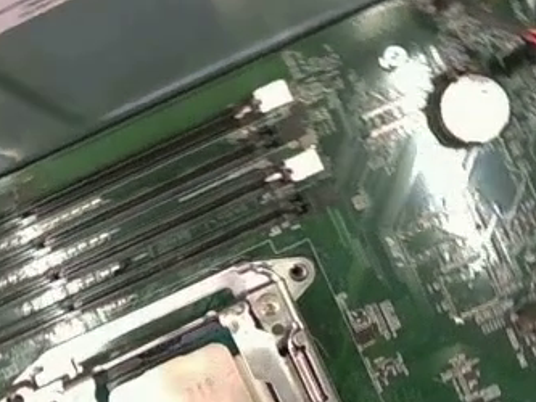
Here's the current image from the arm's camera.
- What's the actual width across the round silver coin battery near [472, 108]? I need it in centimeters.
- 2.0 cm.
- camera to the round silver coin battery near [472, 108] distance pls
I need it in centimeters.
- 18.6 cm.
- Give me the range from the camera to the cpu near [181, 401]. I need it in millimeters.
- 187 mm.
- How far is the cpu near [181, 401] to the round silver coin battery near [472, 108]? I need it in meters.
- 0.121 m.
